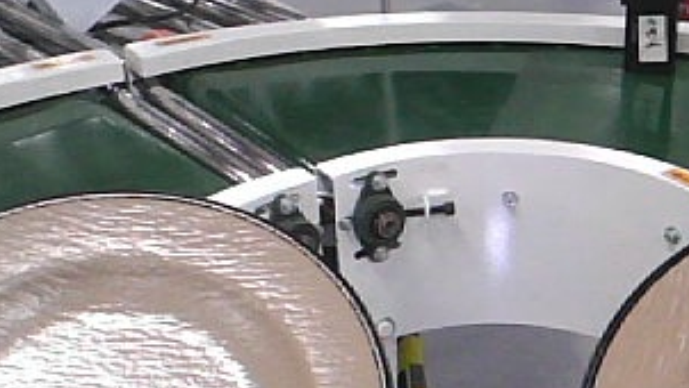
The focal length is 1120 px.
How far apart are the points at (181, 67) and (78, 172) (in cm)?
31.0
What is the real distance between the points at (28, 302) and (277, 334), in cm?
10.6
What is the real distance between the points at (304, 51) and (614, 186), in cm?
66.3
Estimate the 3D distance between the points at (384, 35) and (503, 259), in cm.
55.7
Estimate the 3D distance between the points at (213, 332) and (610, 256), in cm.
85.4
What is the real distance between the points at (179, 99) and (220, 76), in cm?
6.8
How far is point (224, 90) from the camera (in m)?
1.60
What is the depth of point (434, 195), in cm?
128.2
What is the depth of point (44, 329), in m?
0.47
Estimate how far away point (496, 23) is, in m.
1.77
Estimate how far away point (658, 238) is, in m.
1.23
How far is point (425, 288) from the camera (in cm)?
134.3
